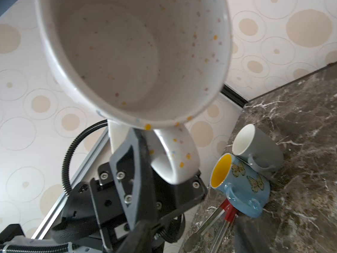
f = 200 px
how far ahead along the gripper direction is the grey mug at 256,147
Measure in millimetres. Digits only.
299
Operator check: the blue butterfly mug at 243,184 left or right of TCP?
right
Depth reading at the blue butterfly mug at 243,184? Measure in millimetres. Digits only.
428
